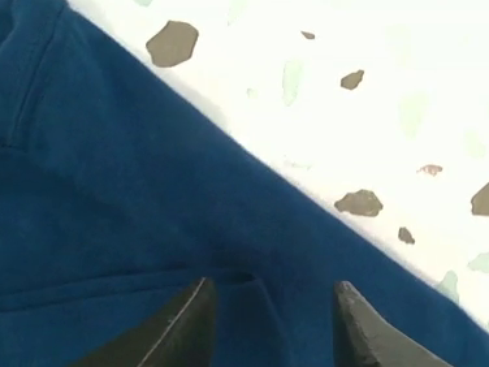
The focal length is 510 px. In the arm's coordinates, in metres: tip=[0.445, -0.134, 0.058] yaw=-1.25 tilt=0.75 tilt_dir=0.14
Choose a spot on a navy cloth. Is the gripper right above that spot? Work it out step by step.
Navy cloth: at (55, 193)
Spot straight below the gripper: (258, 265)
Error right in the image: about -0.067 m
Error up in the image: about 0.026 m
Image right, in the arm's axes = (cos(yaw), sin(yaw)) = (cos(-1.25), sin(-1.25)) = (0.315, -0.949)
Image up, in the arm's axes = (-sin(yaw), cos(yaw)) = (0.949, 0.315)
Move = error right * image right + error up * image up = -0.067 * (0.315, -0.949) + 0.026 * (0.949, 0.315) = (0.004, 0.072) m
Goal = tip + move = (0.445, -0.134) + (0.004, 0.072) = (0.449, -0.062) m
Length of the move = sqrt(0.004^2 + 0.072^2) = 0.072 m
Lined up (within 0.02 m)? 0.072 >= 0.02, so no
